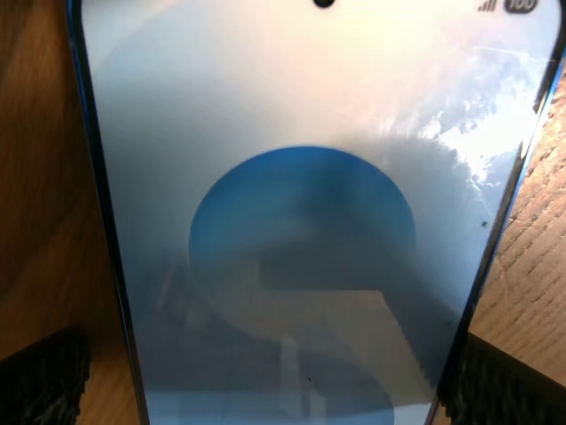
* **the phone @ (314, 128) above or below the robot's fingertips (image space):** above
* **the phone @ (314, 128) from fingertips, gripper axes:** right: 0 in, up: 2 in, forward: 0 in
